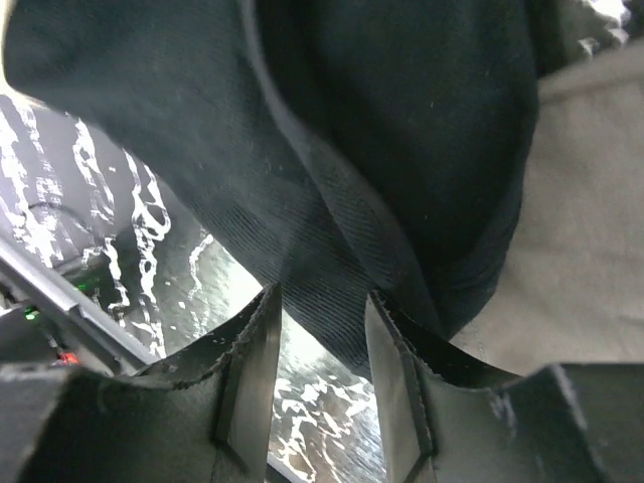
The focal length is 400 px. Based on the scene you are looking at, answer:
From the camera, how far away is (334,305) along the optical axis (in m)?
0.151

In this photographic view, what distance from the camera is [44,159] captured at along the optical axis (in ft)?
0.804

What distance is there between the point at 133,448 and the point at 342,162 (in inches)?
3.85

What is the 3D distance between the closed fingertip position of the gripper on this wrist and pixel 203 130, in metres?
0.079

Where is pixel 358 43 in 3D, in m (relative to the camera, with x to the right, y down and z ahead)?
(0.009, -0.057, 0.110)

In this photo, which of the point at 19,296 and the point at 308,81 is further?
the point at 19,296

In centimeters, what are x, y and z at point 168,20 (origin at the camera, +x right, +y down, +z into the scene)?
(-5.4, -7.8, 13.5)

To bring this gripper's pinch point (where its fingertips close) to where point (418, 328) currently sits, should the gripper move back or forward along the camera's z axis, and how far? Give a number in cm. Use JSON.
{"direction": "back", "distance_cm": 4.8}

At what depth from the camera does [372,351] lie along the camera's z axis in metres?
0.124

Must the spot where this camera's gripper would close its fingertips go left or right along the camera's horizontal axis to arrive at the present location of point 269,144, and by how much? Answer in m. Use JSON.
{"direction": "left", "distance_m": 0.018}

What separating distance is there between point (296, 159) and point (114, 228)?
0.158 m

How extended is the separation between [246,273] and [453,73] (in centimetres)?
12.7

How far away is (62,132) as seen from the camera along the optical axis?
22.0cm

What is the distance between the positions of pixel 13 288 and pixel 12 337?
0.178ft

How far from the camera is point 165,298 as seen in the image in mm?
243

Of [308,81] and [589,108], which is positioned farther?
[308,81]

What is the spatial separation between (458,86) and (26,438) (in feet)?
0.349

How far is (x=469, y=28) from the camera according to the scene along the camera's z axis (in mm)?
93

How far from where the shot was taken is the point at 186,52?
13.8cm

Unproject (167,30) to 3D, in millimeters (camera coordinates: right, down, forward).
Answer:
(-56, -76, 137)

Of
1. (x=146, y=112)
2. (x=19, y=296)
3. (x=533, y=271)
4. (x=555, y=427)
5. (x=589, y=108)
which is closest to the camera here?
(x=555, y=427)

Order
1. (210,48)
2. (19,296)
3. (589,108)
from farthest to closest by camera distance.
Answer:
1. (19,296)
2. (210,48)
3. (589,108)

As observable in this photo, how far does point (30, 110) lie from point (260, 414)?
0.767ft

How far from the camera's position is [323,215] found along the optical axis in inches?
5.48

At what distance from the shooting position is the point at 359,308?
147mm

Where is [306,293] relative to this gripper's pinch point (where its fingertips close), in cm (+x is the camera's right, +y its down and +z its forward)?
(-0.6, -0.1, 0.5)

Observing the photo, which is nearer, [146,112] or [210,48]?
[210,48]
